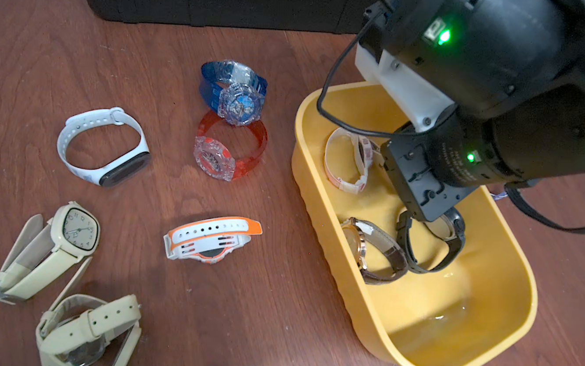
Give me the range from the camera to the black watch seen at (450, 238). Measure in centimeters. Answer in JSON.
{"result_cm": 28.5}
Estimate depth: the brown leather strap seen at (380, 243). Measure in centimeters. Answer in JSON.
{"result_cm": 27.9}
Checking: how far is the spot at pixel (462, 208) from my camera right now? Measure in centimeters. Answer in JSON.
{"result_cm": 28.9}
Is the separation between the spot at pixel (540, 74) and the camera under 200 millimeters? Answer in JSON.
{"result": true}
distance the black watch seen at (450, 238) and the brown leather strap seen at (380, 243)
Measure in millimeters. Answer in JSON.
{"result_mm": 72}
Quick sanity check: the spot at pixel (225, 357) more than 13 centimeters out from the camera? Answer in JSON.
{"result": true}
